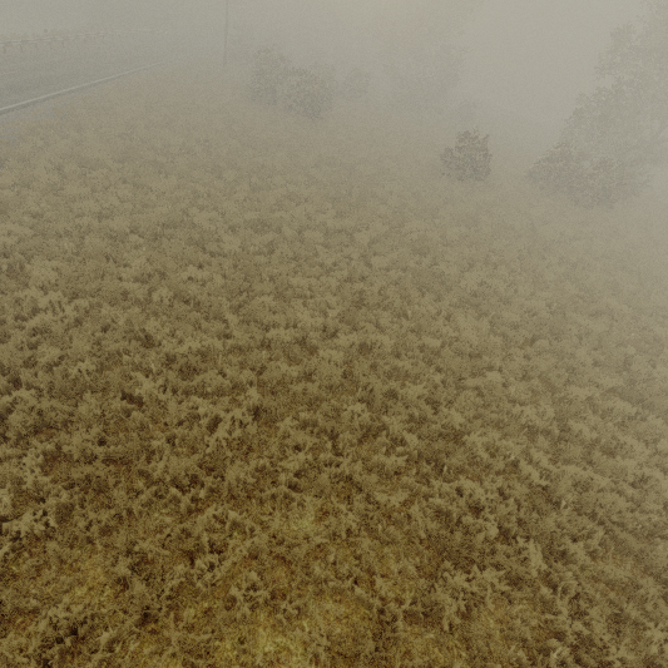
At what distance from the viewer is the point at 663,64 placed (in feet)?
79.3

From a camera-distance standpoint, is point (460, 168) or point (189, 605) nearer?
point (189, 605)

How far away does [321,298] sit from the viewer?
1153 centimetres

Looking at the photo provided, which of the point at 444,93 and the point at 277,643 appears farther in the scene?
the point at 444,93

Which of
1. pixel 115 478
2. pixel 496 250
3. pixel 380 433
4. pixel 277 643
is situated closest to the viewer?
pixel 277 643

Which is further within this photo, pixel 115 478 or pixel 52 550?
pixel 115 478

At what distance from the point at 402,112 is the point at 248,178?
29.3 metres

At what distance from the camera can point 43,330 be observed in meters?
8.71

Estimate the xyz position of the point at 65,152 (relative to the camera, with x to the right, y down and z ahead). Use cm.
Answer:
(-1090, -736, 1641)

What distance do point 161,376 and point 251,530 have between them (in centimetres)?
375

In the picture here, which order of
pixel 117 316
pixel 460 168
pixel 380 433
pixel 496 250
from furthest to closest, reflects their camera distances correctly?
pixel 460 168 > pixel 496 250 > pixel 117 316 > pixel 380 433

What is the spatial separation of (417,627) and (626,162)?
2984cm

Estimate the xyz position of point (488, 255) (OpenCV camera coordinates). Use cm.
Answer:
(637, -324, 1681)

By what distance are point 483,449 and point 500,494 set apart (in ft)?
2.93

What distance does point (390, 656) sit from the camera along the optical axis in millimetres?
5400

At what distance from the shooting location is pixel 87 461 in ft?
22.0

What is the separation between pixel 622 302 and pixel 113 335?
16.5 m

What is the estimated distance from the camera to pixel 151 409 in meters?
7.57

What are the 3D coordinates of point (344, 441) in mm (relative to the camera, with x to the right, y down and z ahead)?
(194, 2120, 7779)

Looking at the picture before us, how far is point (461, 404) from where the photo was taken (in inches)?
346

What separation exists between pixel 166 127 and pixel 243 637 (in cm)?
2458
